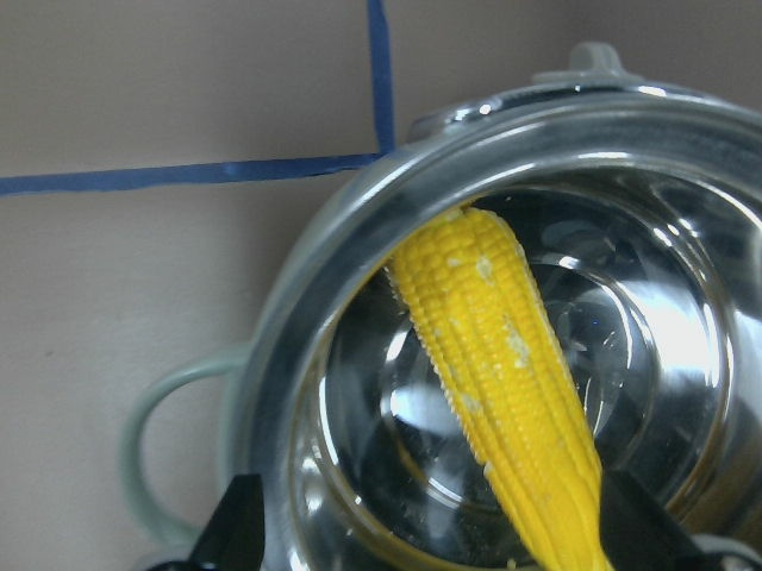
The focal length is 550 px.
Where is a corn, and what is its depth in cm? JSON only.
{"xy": [464, 282], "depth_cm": 22.1}
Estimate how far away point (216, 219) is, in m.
0.31
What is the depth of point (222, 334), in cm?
31.8
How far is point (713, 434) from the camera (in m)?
0.27
